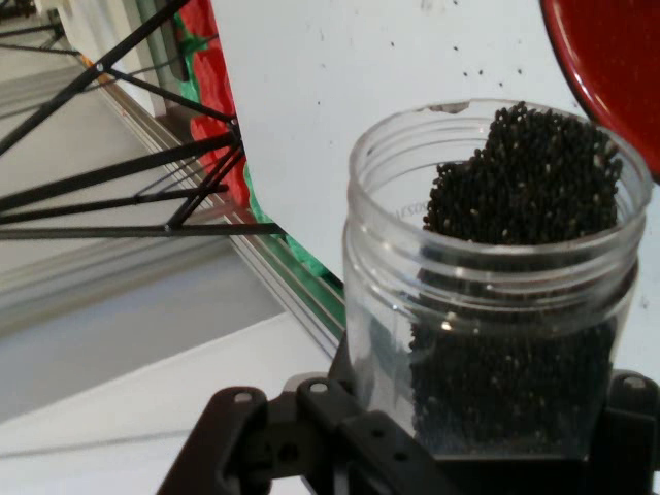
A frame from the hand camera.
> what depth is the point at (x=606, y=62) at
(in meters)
0.216 meters.
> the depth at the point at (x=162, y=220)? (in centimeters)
119.0 centimeters.
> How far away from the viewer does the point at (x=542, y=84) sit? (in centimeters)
31.2 centimeters.
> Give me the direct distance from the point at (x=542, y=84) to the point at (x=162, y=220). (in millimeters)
975 millimeters.
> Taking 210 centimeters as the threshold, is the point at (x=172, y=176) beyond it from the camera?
No.
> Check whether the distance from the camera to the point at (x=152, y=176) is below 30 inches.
No.
